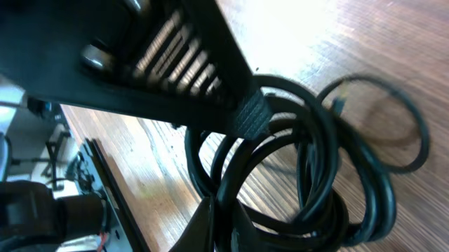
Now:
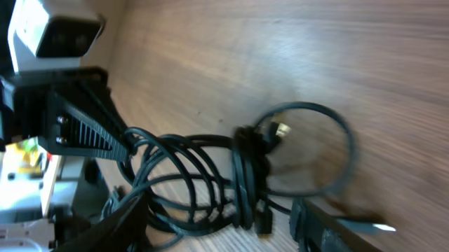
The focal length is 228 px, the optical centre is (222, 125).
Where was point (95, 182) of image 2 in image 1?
[40, 112]
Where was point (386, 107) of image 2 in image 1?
out of view
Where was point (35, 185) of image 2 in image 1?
out of view
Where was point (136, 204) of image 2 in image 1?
on the gripper
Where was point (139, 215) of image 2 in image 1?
on the gripper
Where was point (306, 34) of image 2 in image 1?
out of view
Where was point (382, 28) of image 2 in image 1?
out of view
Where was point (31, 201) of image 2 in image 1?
out of view
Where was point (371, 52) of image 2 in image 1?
out of view
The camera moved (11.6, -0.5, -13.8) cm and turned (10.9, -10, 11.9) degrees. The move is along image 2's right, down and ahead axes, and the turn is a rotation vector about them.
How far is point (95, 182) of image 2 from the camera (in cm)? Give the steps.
In image 1: (40, 112)
Lens distortion: small
Without the rotation = (40, 112) rotated by (-10.9, 10, -11.9) degrees = (100, 185)
Disparity in x = 100 - 95 = 5 px, too small to triangulate
Estimated depth: about 211.4 cm
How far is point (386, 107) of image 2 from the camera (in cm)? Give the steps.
In image 1: out of view, so can't triangulate
Estimated depth: about 20.4 cm
